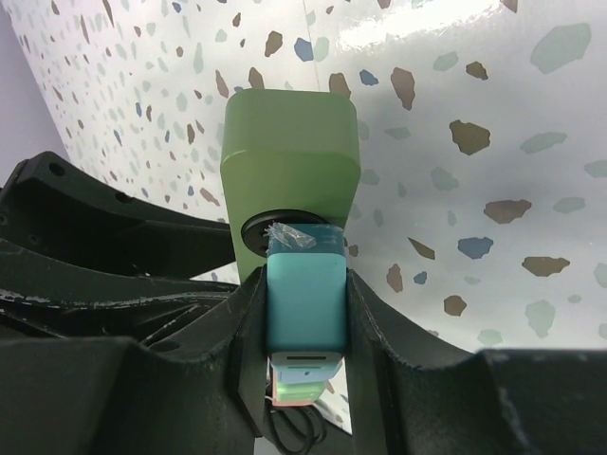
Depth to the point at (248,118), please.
around 11.8 cm
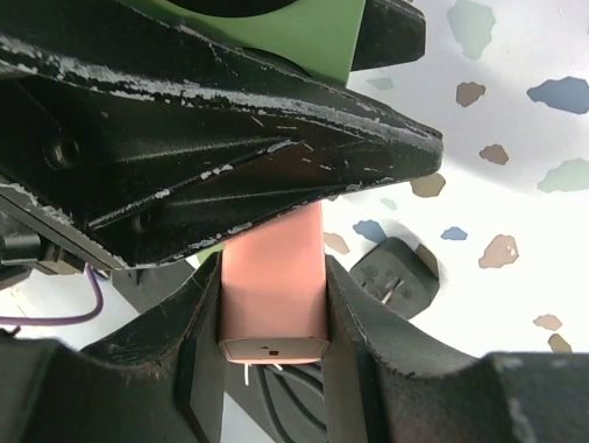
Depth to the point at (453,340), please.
around 22.3 cm
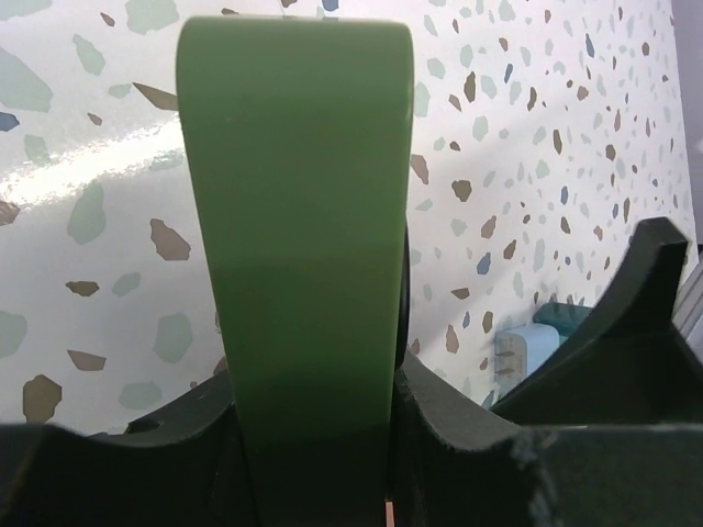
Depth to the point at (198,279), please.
around 18.6 cm
